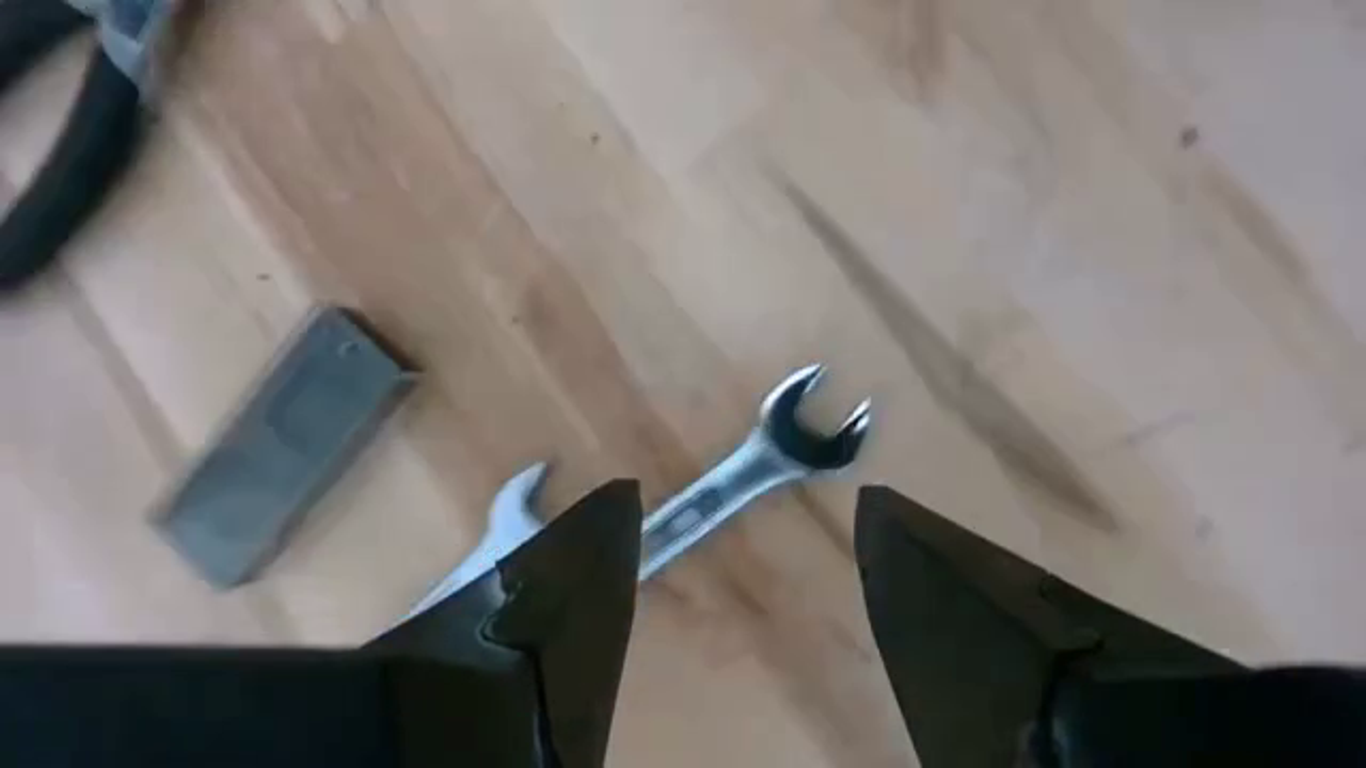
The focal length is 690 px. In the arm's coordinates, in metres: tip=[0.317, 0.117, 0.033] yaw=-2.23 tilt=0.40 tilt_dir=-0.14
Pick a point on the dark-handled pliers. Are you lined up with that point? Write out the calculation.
Dark-handled pliers: pixel (77, 173)
Going straight down, the gripper lands at: (773, 472)
Gap right in the picture ≈ -0.163 m
Gap up in the picture ≈ 0.068 m
Picture right, in the arm's axes = (cos(yaw), sin(yaw)) = (cos(-2.23), sin(-2.23)) = (-0.612, -0.790)
Picture up, in the arm's axes = (-sin(yaw), cos(yaw)) = (0.790, -0.612)
Move = gap right × picture right + gap up × picture up = -0.163 × (-0.612, -0.790) + 0.068 × (0.790, -0.612) = (0.153, 0.087) m
New position = tip + move = (0.317, 0.117) + (0.153, 0.087) = (0.470, 0.204) m
Distance to move = √(0.153² + 0.087²) = 0.176 m
Lined up (within 0.02 m)? 0.176 ≥ 0.02, so no
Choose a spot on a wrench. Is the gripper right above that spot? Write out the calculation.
Wrench: pixel (784, 455)
Going straight down, the gripper lands at: (773, 472)
Gap right in the picture ≈ 0.003 m
Gap up in the picture ≈ 0.003 m
Picture right, in the arm's axes = (cos(yaw), sin(yaw)) = (cos(-2.23), sin(-2.23)) = (-0.612, -0.790)
Picture up, in the arm's axes = (-sin(yaw), cos(yaw)) = (0.790, -0.612)
Move = gap right × picture right + gap up × picture up = 0.003 × (-0.612, -0.790) + 0.003 × (0.790, -0.612) = (0.001, -0.004) m
New position = tip + move = (0.317, 0.117) + (0.001, -0.004) = (0.318, 0.113) m
Distance to move = √(0.001² + (-0.004)²) = 0.004 m
Lined up (within 0.02 m)? 0.004 < 0.02, so yes
